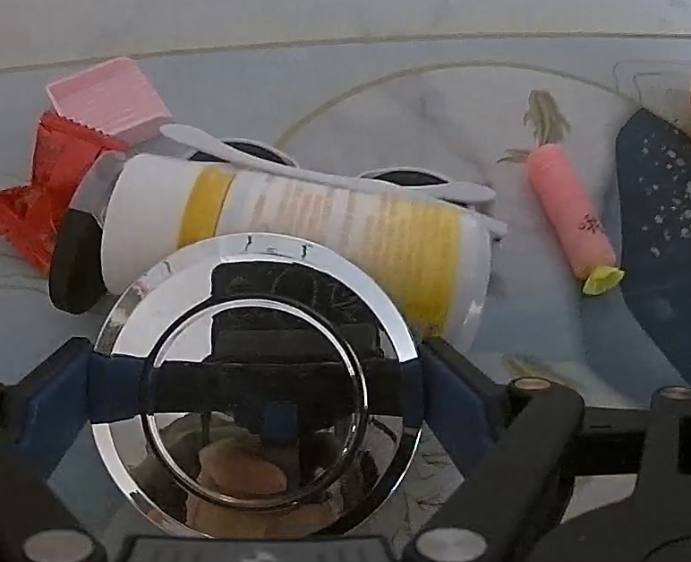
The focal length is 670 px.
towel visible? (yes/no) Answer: No.
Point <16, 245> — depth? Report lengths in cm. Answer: 20.4 centimetres.
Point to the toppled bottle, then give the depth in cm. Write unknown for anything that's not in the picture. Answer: <301, 208>, 17.9 centimetres
